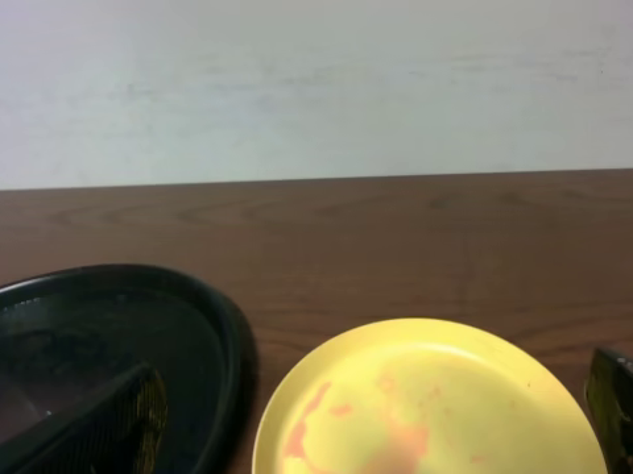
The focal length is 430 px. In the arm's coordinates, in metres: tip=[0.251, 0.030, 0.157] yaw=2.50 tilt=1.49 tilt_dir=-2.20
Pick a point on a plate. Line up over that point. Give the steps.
Plate: pixel (446, 394)
Going straight down, the gripper lands: below the image
Gap right in the image ≈ 0.040 m
Gap up in the image ≈ 0.126 m
Image right, in the arm's axes = (cos(yaw), sin(yaw)) = (cos(2.50), sin(2.50)) = (-0.801, 0.598)
Image up, in the arm's axes = (-sin(yaw), cos(yaw)) = (-0.598, -0.801)
Move = gap right · image right + gap up · image up = 0.040 · (-0.801, 0.598) + 0.126 · (-0.598, -0.801) = (-0.107, -0.077) m
Goal = tip + move = (0.251, 0.030) + (-0.107, -0.077) = (0.144, -0.047) m
Length of the move = √((-0.107)² + (-0.077)²) = 0.132 m
Lined up already (within 0.02 m)? 0.132 ≥ 0.02, so no
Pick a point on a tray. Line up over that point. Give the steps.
Tray: pixel (230, 344)
Going straight down, the gripper lands: below the image
Gap right in the image ≈ -0.117 m
Gap up in the image ≈ 0.178 m
Image right, in the arm's axes = (cos(yaw), sin(yaw)) = (cos(2.50), sin(2.50)) = (-0.801, 0.598)
Image up, in the arm's axes = (-sin(yaw), cos(yaw)) = (-0.598, -0.801)
Move = gap right · image right + gap up · image up = -0.117 · (-0.801, 0.598) + 0.178 · (-0.598, -0.801) = (-0.013, -0.213) m
Goal = tip + move = (0.251, 0.030) + (-0.013, -0.213) = (0.238, -0.183) m
Length of the move = √((-0.013)² + (-0.213)²) = 0.213 m
Lined up already (within 0.02 m)? 0.213 ≥ 0.02, so no
